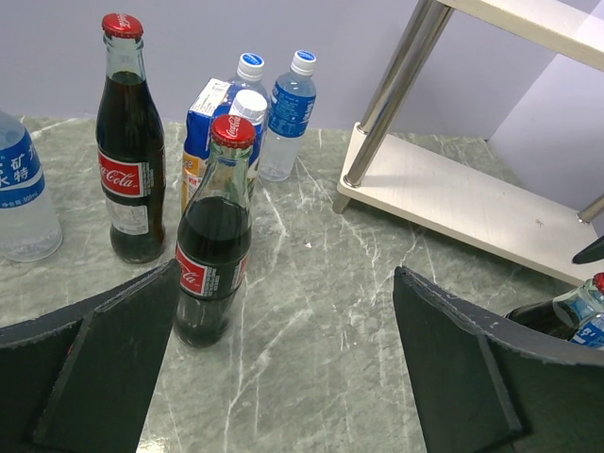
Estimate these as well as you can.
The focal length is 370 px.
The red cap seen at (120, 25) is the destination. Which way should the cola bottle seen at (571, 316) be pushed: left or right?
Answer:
Left
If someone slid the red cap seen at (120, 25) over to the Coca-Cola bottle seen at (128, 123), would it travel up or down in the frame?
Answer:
Down
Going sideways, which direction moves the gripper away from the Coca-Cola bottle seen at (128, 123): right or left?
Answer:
Right
